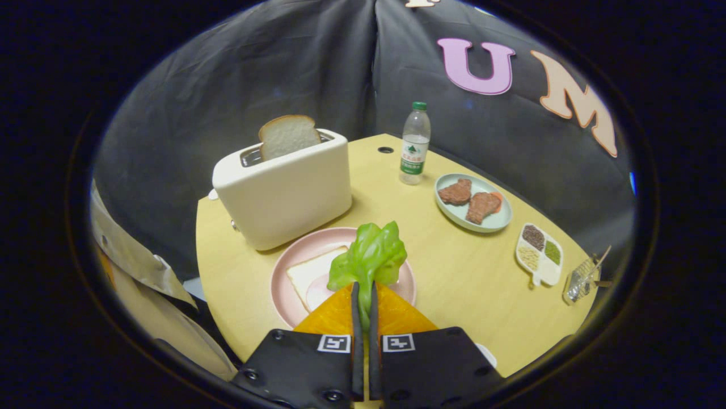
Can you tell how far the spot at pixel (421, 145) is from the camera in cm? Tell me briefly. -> About 37.1 centimetres.
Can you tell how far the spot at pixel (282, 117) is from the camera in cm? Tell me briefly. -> About 21.2 centimetres.
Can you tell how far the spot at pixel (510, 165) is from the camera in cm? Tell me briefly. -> About 47.5 centimetres.
